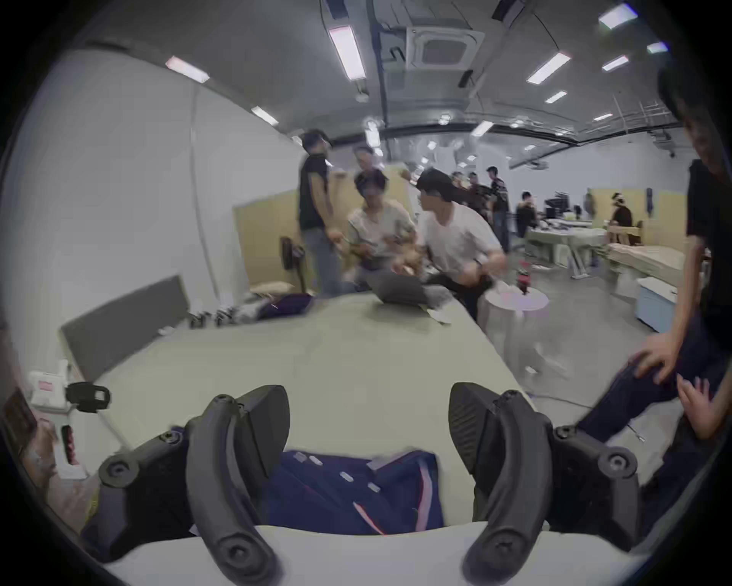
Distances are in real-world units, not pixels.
line length point x=286, y=333 to point x=536, y=240: 416.4cm
farther of point x=333, y=382 and point x=538, y=277: point x=538, y=277
camera-nearest of point x=289, y=238 and point x=536, y=240: point x=289, y=238
depth margin point x=286, y=333 over point x=327, y=456: 59.9cm
point x=316, y=438 distance from viewpoint: 38.3cm
